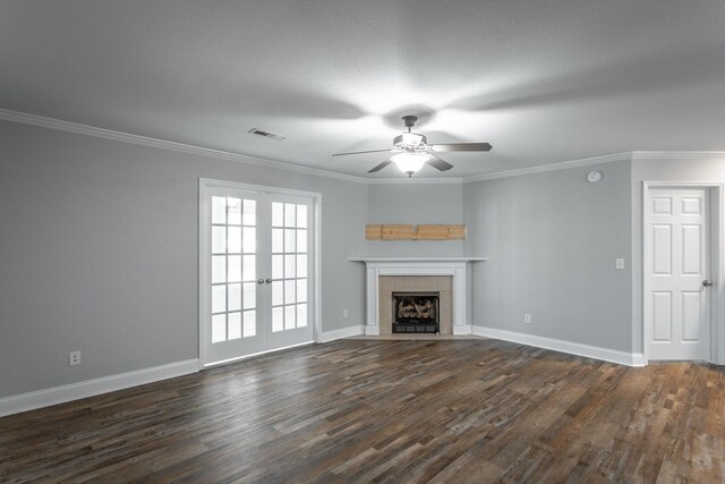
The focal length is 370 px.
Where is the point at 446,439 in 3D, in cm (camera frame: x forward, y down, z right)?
(261, 138, 59)

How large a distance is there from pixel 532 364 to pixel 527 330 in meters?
0.93

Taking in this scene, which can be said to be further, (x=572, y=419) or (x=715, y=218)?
(x=715, y=218)

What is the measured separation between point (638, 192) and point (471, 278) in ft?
7.73

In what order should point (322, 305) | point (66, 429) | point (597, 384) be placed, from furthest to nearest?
point (322, 305)
point (597, 384)
point (66, 429)

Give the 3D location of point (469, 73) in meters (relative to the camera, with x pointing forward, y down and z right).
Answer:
(2.24, -1.02, 0.65)

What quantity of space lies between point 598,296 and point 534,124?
2519 millimetres

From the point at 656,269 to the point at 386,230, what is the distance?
3376 mm

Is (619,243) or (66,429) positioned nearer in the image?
(66,429)

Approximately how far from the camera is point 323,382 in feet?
12.1

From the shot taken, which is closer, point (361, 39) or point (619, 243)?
point (361, 39)

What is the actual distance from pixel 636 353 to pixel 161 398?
4962 mm

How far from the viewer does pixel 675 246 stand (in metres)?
4.29

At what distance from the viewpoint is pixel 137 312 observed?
3.63 meters

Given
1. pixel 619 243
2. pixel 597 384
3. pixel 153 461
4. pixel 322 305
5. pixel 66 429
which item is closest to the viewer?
pixel 153 461

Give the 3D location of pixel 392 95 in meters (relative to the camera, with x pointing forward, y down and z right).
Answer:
(2.57, -1.01, 0.21)

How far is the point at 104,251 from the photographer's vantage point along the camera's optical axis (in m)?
3.44

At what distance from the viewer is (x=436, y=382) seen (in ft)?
12.1

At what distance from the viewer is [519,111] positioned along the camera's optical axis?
2877 millimetres

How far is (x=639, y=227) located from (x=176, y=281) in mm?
5143

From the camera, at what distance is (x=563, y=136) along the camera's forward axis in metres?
3.57

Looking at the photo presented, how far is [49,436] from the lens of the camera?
104 inches

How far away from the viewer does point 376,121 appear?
3121mm
